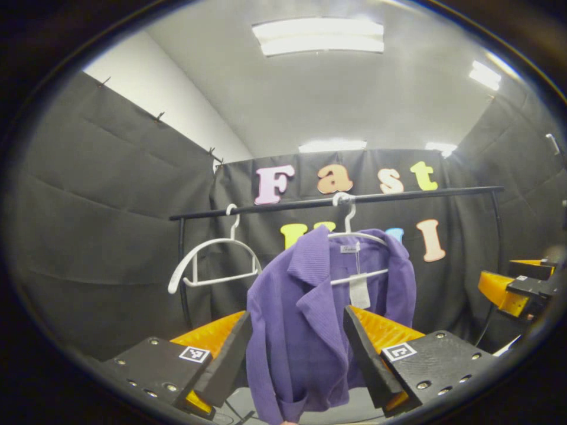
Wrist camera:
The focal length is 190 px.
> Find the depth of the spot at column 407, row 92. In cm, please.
156
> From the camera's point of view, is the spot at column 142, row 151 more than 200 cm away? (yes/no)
no
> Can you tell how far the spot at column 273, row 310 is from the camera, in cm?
25
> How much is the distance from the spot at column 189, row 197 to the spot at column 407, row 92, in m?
2.82
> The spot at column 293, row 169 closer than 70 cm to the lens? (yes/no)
no
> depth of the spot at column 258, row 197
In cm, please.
129
